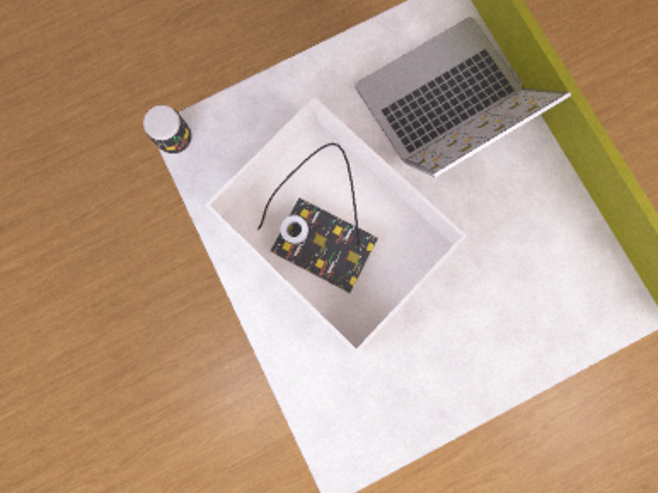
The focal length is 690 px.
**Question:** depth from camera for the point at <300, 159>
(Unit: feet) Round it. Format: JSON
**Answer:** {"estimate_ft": 5}

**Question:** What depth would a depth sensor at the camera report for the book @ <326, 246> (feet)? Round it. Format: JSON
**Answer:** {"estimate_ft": 5}

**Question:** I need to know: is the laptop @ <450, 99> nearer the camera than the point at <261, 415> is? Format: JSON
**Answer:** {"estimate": true}

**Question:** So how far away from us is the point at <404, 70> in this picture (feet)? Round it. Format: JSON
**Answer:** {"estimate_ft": 5}

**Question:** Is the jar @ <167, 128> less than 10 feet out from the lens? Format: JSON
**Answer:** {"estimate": true}

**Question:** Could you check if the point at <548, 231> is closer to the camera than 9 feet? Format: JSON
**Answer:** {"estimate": true}

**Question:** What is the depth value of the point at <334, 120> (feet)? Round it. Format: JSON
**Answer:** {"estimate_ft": 4}

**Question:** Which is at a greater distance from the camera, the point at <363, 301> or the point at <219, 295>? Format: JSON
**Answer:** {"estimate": "point at <219, 295>"}

